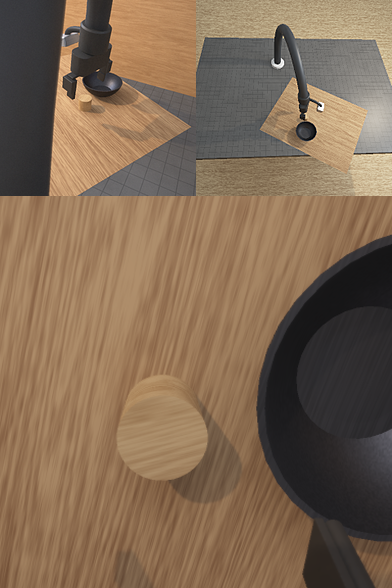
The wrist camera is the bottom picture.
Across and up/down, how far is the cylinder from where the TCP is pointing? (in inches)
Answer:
0.3 inches to the right, 0.3 inches up
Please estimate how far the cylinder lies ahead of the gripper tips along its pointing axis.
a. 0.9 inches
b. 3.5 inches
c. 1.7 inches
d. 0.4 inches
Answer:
c
